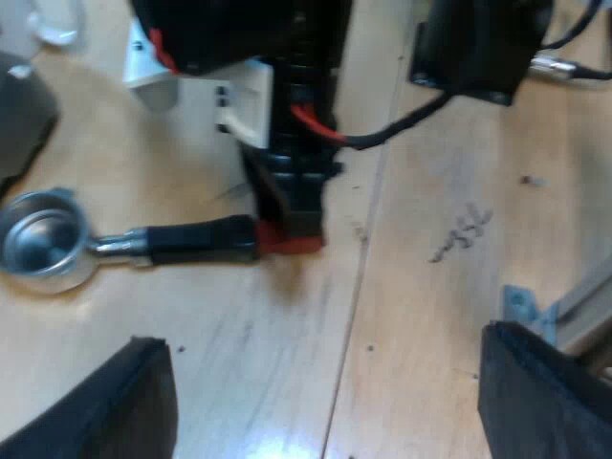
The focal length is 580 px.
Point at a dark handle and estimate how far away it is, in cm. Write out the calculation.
Position in the image: (226, 239)
Edge pixels: (148, 246), (255, 237)
Apparent size = sqrt((255 - 148)**2 + (246 - 237)**2) = 107 px
Real size ~ 6.8 cm
Depth = focal length * real size / apparent size = 580 * 6.8 / 107 = 36.9 cm
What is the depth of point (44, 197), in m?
0.36
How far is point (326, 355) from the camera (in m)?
0.37
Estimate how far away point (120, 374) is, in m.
0.10
